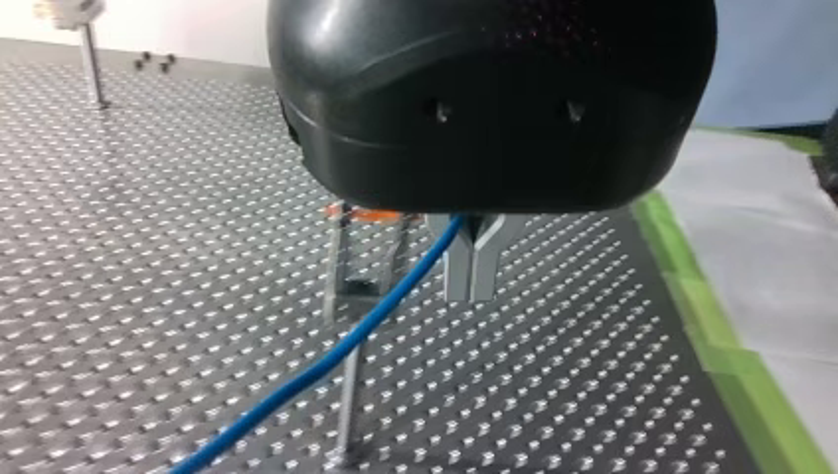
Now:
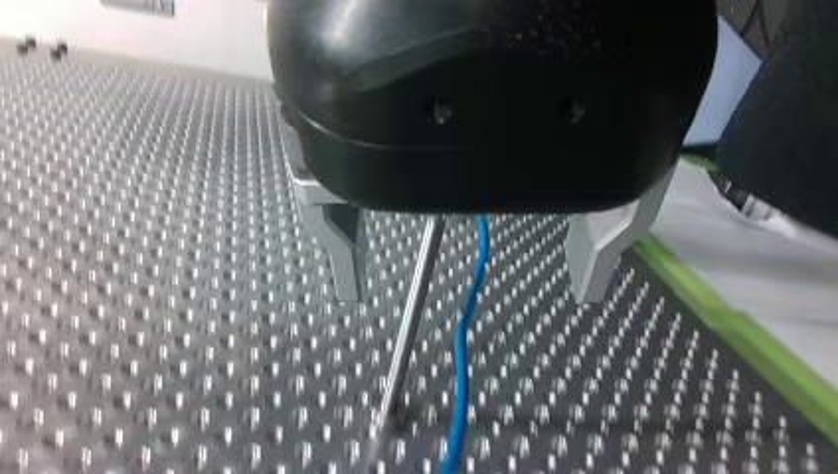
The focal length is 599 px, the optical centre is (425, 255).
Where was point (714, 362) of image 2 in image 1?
[690, 412]
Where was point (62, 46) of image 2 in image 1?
[170, 58]
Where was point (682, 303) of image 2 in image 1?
[688, 341]
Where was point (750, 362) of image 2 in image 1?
[730, 413]
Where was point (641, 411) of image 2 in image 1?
[585, 461]
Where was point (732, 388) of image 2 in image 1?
[696, 442]
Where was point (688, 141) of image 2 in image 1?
[790, 122]
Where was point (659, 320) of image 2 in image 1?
[650, 362]
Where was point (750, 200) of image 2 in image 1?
out of view
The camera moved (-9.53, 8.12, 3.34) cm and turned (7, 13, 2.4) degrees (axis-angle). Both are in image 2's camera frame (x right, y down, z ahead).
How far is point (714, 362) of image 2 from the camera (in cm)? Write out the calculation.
In image 1: (690, 412)
Lens distortion: small
Corrected for the turn = (690, 412) rotated by (-7, -13, -2.4) degrees = (554, 471)
Shift in x = 554 − 714 = -160 px
Pixels from centre = 554 − 425 = 129 px
Depth = (focal length × move right − pixels from centre × move ahead) / shift = (599 × (-9.53) − 129 × 3.34) / (-160) = (-5708.47 − 430.86) / (-160) = -6139.33 / (-160) = 38.4 cm
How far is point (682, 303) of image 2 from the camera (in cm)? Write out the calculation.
In image 1: (688, 341)
Lens distortion: small
Corrected for the turn = (688, 341) rotated by (-7, -13, -2.4) degrees = (547, 401)
Shift in x = 547 − 682 = -135 px
Pixels from centre = 547 − 425 = 122 px
Depth = (focal length × move right − pixels from centre × move ahead) / shift = (599 × (-9.53) − 122 × 3.34) / (-135) = (-5708.47 − 407.48) / (-135) = -6115.95 / (-135) = 45.3 cm
